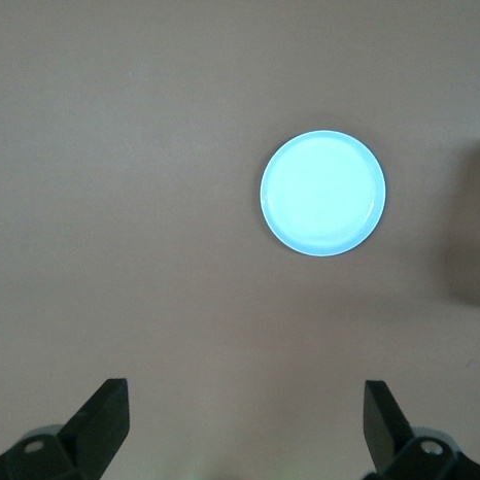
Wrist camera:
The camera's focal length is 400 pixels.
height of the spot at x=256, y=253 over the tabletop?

0.000 meters.

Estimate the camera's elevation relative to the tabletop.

0.622 meters.

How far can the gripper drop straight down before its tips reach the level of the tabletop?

0.470 meters.

